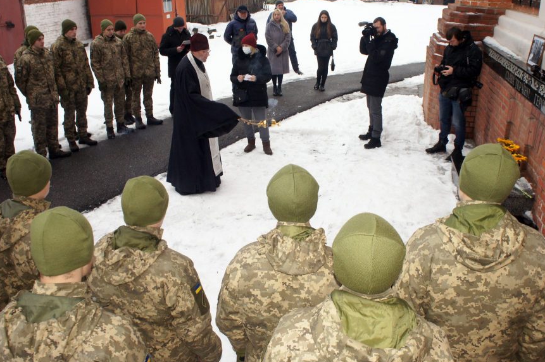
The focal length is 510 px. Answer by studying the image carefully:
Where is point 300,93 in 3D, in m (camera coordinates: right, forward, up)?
(0.61, 10.86, 1.86)

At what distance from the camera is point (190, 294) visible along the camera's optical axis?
2.53 m

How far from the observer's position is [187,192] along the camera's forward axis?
6104 mm

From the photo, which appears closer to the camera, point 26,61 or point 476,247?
point 476,247

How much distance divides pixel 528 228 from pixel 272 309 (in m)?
1.24

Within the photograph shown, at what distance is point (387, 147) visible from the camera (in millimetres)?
7498

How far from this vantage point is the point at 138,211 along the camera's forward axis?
2.46 meters

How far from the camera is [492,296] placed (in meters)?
2.27

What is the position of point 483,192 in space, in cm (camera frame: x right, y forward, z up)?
(95, 227, -5)

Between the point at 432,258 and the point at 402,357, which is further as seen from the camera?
the point at 432,258

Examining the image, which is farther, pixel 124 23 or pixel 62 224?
pixel 124 23

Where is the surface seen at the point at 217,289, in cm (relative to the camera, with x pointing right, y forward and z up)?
(-46, 429, -90)

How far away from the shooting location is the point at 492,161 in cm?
228

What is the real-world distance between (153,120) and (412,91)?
18.7ft

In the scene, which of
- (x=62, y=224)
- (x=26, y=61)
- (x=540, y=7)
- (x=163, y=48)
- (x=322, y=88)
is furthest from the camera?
(x=322, y=88)

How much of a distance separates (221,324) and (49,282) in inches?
35.8

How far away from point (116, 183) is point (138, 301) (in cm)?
419

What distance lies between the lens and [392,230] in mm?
1675

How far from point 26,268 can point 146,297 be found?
1.02 m

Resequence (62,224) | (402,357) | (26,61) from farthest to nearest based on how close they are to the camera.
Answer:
(26,61), (62,224), (402,357)

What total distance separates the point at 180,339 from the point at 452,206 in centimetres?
381

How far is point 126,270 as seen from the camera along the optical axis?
241cm

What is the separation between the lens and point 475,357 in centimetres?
244
